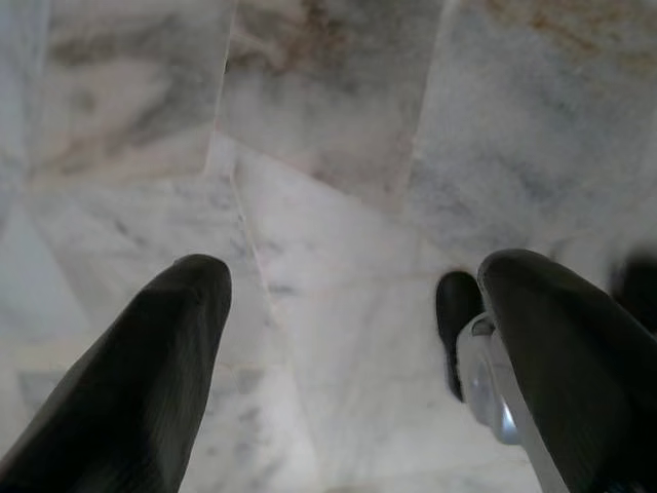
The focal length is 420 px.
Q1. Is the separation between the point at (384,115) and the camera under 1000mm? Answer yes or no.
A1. Yes

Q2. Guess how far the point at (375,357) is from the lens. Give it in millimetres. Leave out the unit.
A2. 635

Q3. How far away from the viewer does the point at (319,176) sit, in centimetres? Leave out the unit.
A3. 61.6

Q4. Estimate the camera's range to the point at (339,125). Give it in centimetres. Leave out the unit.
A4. 60.7

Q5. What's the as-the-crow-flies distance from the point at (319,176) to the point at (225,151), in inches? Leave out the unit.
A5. 5.7

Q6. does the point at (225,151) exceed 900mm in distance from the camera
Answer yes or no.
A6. No

